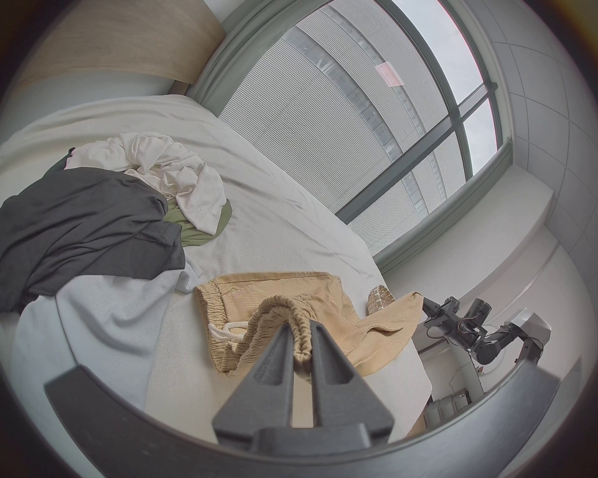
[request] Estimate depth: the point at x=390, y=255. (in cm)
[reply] 170.9 centimetres
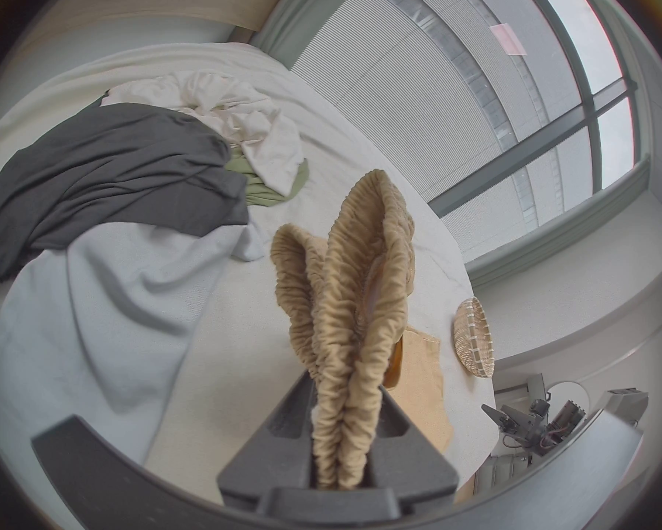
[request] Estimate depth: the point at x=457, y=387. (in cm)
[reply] 39.7 centimetres
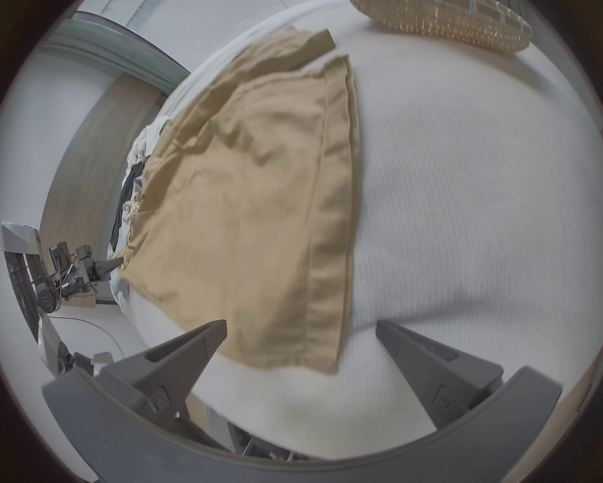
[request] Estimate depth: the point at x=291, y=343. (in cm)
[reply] 9.1 centimetres
